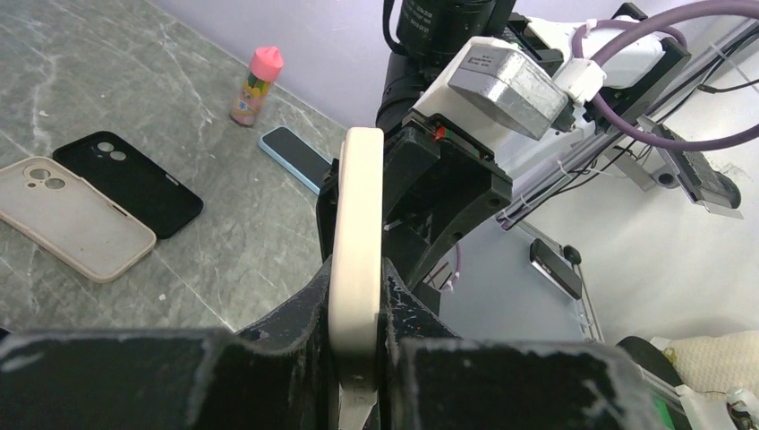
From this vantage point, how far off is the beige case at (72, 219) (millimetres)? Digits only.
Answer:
388
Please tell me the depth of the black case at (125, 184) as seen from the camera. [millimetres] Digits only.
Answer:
443
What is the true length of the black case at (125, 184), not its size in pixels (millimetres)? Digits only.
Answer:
157
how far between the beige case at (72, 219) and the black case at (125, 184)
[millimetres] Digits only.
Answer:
71
